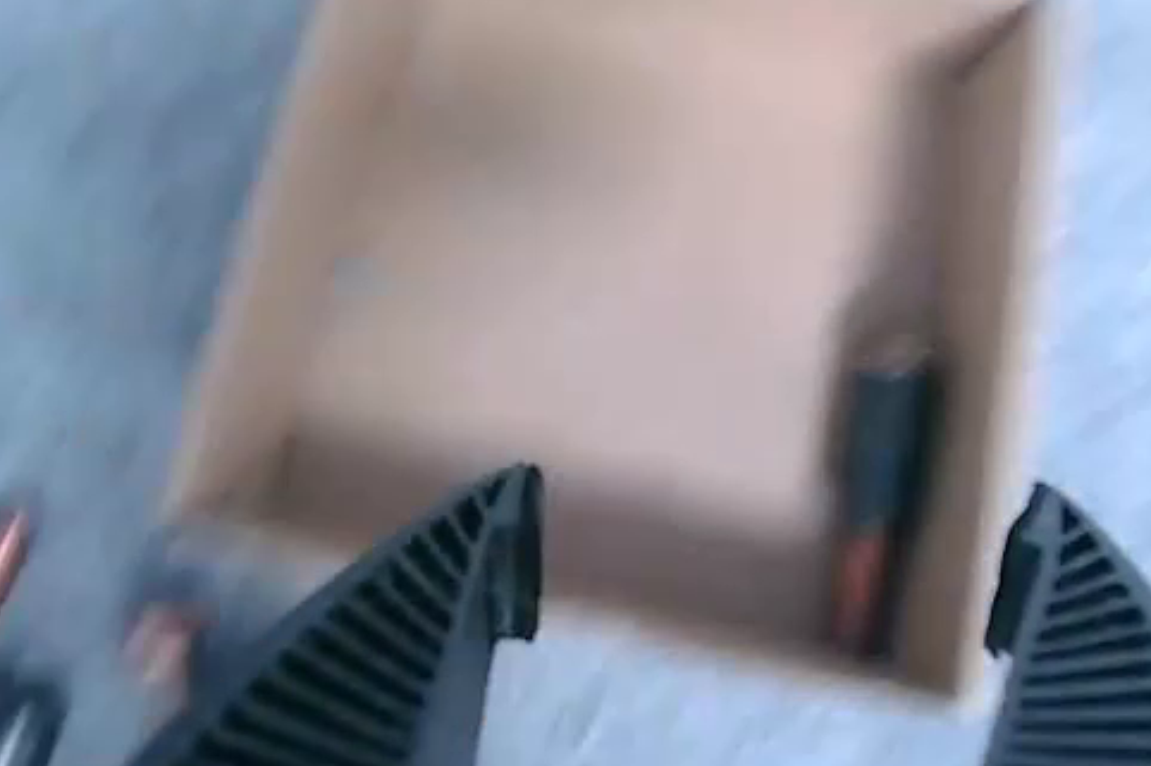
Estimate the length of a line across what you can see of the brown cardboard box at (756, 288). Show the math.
Physical size ≈ 14.9 cm
Edge pixels: (267, 165), (1024, 356)
Apparent size = √((1024 - 267)² + (356 - 165)²) = 781 px
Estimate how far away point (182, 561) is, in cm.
23.8
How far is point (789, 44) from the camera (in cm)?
26.8
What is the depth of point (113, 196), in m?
0.255
